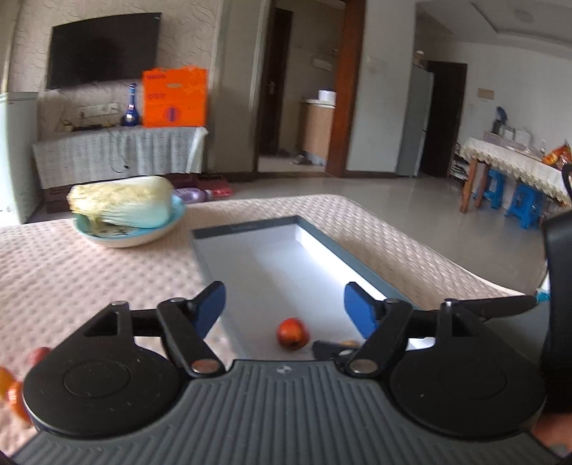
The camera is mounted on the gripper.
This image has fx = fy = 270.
Depth of the spot at x=296, y=216 minus depth of the spot at x=299, y=349?
0.2 metres.
Camera distance of the spot at x=284, y=156?
(a) 1.6 metres
(b) 3.5 metres
(c) 0.4 metres
(d) 0.8 metres
b
Give me the depth of the spot at x=152, y=85.
(a) 0.8 metres
(b) 2.1 metres
(c) 1.3 metres
(d) 3.3 metres
c
What's the as-the-crow-flies distance from the spot at x=152, y=85 to the spot at x=139, y=306?
(a) 1.5 metres
(b) 2.3 metres
a
Which would the camera see as farther away: the spot at x=183, y=130 or the spot at x=139, y=306?
(a) the spot at x=183, y=130
(b) the spot at x=139, y=306
a
From the camera, how far is the spot at x=380, y=142?
(a) 2.8 metres
(b) 0.7 metres
(c) 1.1 metres
(d) 1.7 metres
a
